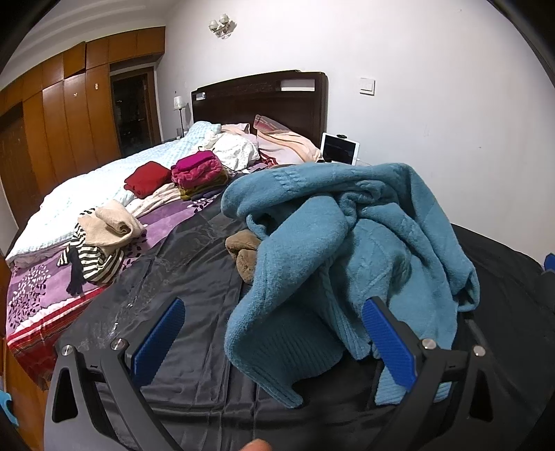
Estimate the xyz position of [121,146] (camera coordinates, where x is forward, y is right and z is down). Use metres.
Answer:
(2.631, -2.489, -1.462)

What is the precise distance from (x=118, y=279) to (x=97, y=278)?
1.561 ft

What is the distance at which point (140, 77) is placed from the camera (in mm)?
2386

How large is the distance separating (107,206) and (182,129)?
2127 millimetres

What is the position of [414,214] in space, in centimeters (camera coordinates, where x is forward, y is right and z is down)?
(25.6, 20.3, -2.9)

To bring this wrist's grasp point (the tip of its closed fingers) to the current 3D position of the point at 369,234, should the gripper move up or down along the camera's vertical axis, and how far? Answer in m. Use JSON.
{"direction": "up", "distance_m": 0.035}

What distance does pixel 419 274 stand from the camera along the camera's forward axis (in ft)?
0.673

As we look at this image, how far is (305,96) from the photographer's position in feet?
3.528

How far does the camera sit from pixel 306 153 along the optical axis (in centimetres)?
106.3

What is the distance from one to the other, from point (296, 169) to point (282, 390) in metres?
0.253

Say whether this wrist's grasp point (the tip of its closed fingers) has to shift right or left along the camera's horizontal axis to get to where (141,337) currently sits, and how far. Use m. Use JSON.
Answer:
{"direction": "left", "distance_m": 0.052}

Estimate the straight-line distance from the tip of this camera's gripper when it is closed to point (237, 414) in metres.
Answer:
0.161

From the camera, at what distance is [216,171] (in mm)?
975

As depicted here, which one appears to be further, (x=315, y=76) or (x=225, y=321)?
(x=315, y=76)

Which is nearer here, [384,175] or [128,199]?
[384,175]

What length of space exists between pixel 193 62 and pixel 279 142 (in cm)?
174.9

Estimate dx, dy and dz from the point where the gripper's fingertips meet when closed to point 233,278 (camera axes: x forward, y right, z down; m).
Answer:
(0.181, -0.059, 0.030)

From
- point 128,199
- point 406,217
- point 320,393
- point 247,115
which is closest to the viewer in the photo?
point 320,393

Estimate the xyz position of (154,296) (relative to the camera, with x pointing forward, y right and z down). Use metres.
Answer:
(0.283, -0.183, 0.095)

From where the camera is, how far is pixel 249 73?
129.7 centimetres

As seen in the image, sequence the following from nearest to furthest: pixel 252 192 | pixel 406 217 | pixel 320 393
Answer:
pixel 320 393, pixel 406 217, pixel 252 192

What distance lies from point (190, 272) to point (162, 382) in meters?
0.179

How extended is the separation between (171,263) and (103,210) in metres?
0.611

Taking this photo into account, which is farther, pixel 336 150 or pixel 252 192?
pixel 336 150

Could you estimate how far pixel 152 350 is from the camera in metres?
0.067

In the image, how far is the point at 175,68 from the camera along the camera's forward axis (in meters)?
2.016

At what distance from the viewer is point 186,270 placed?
32.3 cm
